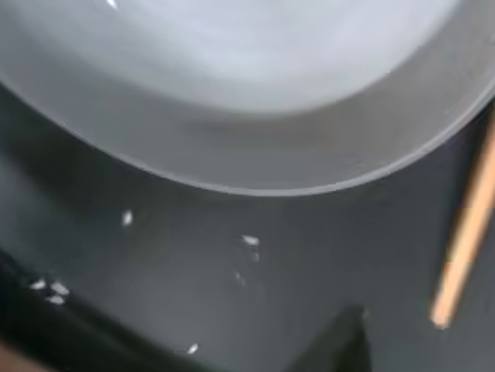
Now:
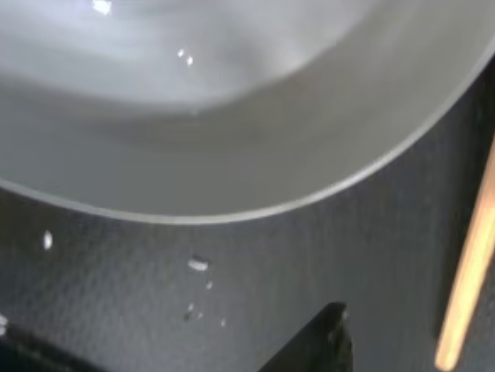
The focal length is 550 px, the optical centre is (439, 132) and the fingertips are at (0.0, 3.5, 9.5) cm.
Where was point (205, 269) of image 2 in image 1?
[255, 244]
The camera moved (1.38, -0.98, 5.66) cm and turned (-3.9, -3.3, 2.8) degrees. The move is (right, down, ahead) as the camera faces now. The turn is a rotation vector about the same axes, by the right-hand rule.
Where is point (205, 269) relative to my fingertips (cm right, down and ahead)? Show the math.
Same point in image 1: (255, 244)
Lens distortion: small
With the camera's turn undone = (255, 244) rotated by (3.9, 3.3, -2.8) degrees = (296, 212)
Parallax in x = 296 - 205 = 91 px
Pixels from centre = 296 - 439 = -143 px
Depth = (focal length · move right - pixels from centre · move ahead) / parallax = (550 · 1.38 - (-143) · 5.66) / 91 = (759 - (-809.38)) / 91 = 1568.38 / 91 = 17.2 cm
Right of the camera = (x - centre x) · depth / focal length = (205 - 439) · 17.2 / 550 = -7.3 cm
Down from the camera = (y - centre y) · depth / focal length = (269 - 132) · 17.2 / 550 = 4.3 cm
From the fingertips = (right, down, depth) - fingertips = (-7.3, 4.3, 17.2) - (0.0, 3.5, 9.5) = (-7.3, 0.8, 7.7) cm
Would closing now pinch that exact spot? no
